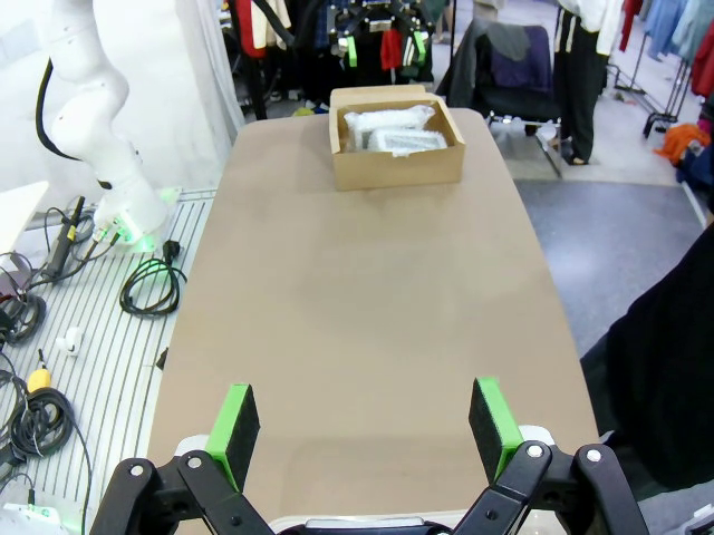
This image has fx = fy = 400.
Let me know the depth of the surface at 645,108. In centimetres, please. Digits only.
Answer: 276.7
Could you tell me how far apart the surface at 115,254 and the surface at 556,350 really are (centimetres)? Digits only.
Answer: 95.8
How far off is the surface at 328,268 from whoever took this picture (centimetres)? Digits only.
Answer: 64.2
